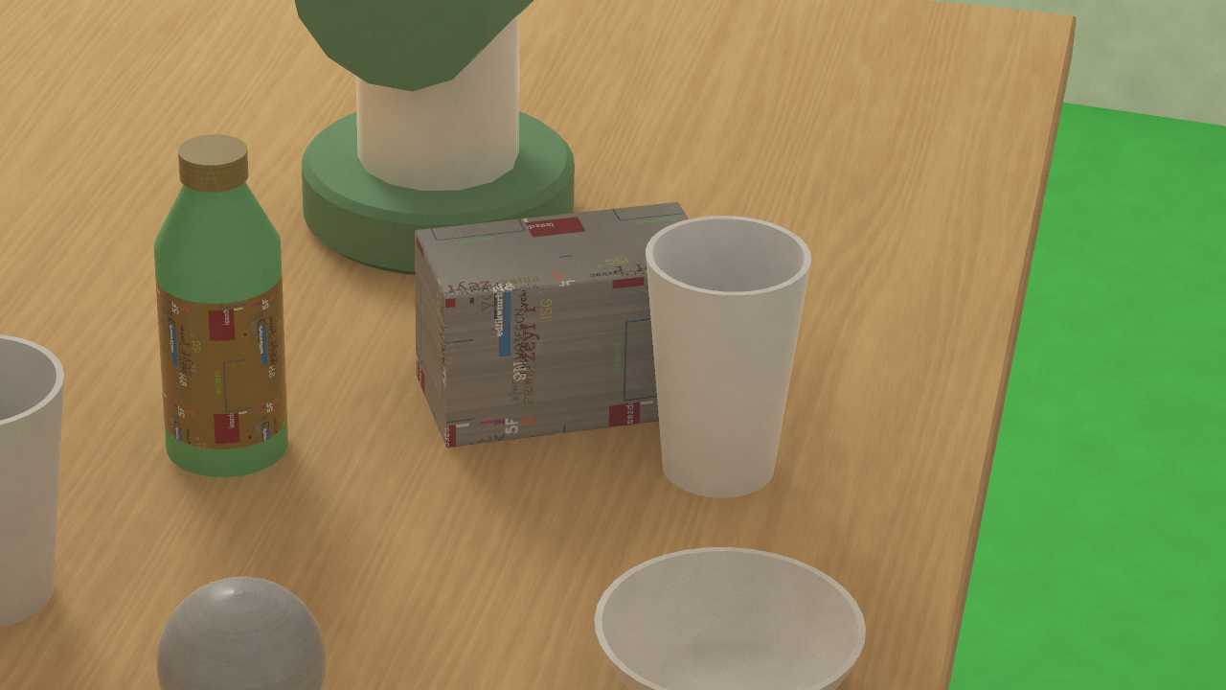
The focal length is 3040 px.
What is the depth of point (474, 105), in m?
1.53
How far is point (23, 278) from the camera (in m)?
1.53
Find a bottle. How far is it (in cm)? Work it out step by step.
Pixel: (220, 317)
Edge pixels: (211, 134), (228, 477)
Apparent size = sqrt((228 - 211)^2 + (477 - 134)^2) = 343 px
Real size ≈ 15.8 cm
Distance = focal length * real size / apparent size = 3040 * 15.8 / 343 = 140.0 cm
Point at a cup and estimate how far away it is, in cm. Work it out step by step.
Pixel: (723, 347)
Edge pixels: (725, 216), (747, 494)
Apparent size = sqrt((747 - 725)^2 + (494 - 216)^2) = 279 px
Real size ≈ 12.5 cm
Distance = focal length * real size / apparent size = 3040 * 12.5 / 279 = 136.2 cm
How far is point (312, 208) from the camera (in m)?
1.56
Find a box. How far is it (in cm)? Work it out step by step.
Pixel: (537, 323)
Edge pixels: (415, 340), (650, 315)
Apparent size = sqrt((650 - 415)^2 + (340 - 315)^2) = 236 px
Real size ≈ 11.4 cm
Distance = focal length * real size / apparent size = 3040 * 11.4 / 236 = 146.8 cm
